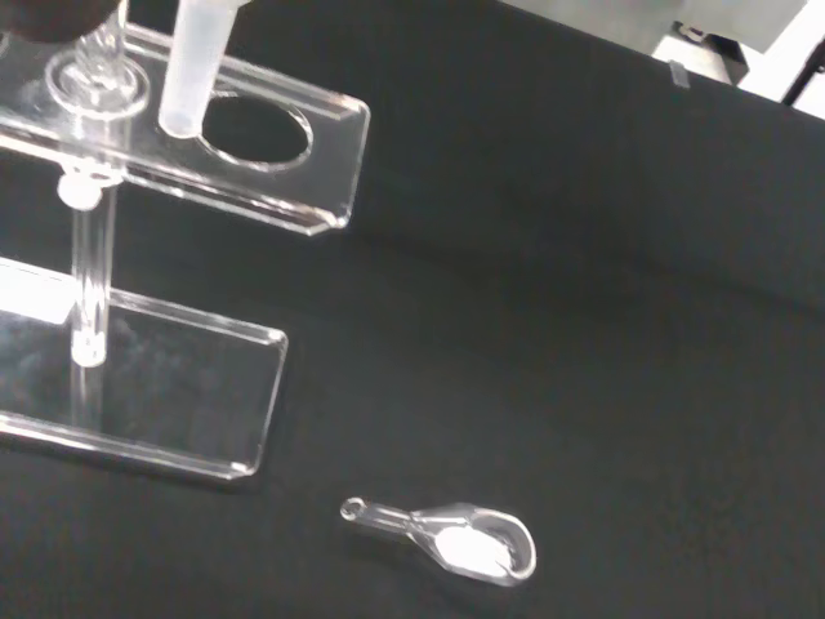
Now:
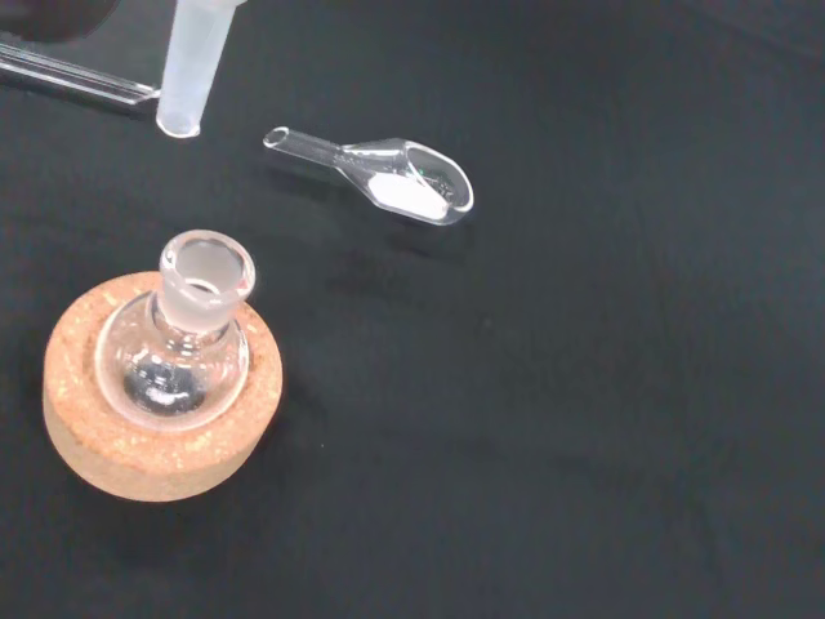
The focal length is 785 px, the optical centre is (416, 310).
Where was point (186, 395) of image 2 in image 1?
out of view
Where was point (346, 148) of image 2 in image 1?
[416, 516]
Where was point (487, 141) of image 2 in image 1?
[553, 476]
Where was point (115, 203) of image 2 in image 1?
[206, 591]
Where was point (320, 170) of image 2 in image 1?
[391, 531]
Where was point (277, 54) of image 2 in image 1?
[360, 404]
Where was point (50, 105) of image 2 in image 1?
[159, 489]
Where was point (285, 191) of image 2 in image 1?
[358, 558]
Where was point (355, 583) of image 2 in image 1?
out of view
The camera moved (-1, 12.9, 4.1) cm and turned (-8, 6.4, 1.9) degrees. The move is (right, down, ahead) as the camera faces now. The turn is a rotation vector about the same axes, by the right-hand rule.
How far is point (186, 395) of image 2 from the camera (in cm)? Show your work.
Match in image 1: out of view, so can't triangulate
Depth by eye: about 26.1 cm
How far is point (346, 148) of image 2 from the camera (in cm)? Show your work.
Match in image 1: (416, 516)
Lens distortion: small
Without the rotation = (416, 516) rotated by (8, -6.4, -1.9) degrees = (334, 404)
Shift in y = 404 - 148 = 256 px
Pixels from centre = 404 - 310 = 94 px
Depth = (focal length * move down - pixels from centre * move ahead) / shift = (785 * 12.9 - 94 * 4.1) / 256 = (10126.5 - 385.4) / 256 = 9741.1 / 256 = 38.1 cm
